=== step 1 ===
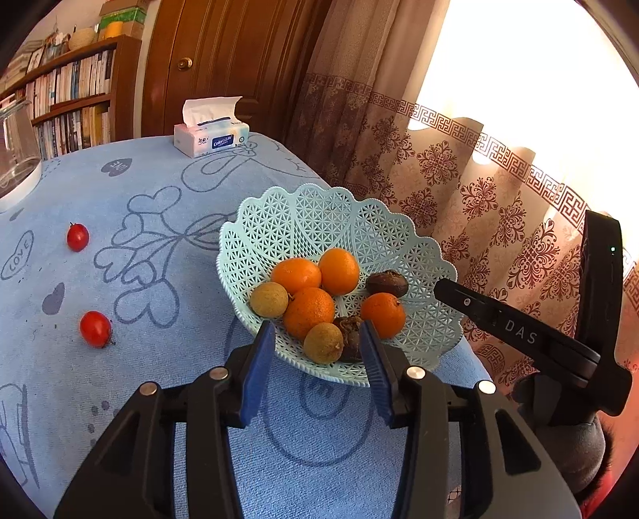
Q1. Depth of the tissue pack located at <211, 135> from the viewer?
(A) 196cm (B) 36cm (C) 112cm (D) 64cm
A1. B

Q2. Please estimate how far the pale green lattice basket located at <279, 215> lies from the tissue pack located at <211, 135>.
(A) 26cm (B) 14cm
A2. A

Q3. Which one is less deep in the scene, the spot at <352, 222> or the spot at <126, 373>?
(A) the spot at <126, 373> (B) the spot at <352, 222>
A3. A

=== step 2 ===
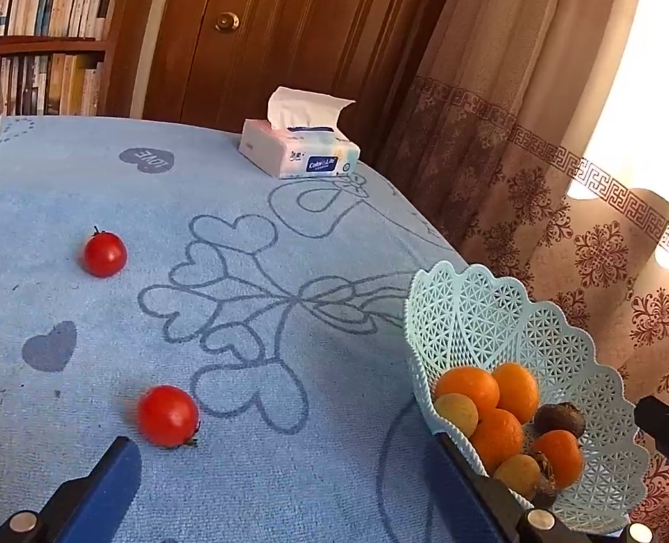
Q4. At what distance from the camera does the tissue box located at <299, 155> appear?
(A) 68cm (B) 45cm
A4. B

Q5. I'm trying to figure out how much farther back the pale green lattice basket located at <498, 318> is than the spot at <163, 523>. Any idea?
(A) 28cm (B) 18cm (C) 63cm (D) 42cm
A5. B

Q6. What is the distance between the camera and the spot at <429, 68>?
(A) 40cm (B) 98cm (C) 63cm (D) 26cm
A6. B

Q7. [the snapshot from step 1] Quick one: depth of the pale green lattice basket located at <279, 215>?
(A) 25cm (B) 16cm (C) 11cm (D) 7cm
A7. A

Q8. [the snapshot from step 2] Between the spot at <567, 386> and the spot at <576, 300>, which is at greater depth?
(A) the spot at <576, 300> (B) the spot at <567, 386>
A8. A

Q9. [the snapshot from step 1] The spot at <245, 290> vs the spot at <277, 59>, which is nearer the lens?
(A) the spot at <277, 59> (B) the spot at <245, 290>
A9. B

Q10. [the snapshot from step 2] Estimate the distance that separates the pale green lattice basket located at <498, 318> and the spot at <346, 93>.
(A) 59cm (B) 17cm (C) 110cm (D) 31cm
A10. C

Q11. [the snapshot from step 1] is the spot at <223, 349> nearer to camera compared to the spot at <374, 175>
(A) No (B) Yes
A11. B

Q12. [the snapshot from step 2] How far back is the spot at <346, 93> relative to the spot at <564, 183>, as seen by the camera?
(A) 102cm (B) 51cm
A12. B

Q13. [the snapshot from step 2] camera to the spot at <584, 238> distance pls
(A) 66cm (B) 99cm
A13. A

